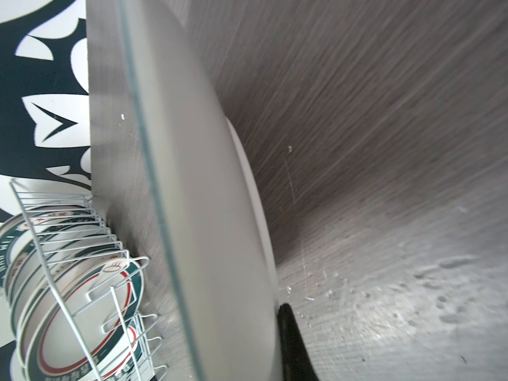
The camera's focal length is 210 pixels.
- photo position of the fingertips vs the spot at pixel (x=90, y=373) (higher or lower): higher
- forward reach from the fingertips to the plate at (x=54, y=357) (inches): 4
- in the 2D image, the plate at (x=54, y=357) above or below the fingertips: below
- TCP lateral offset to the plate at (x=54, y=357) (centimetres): left by 31
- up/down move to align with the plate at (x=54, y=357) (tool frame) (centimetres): down by 24
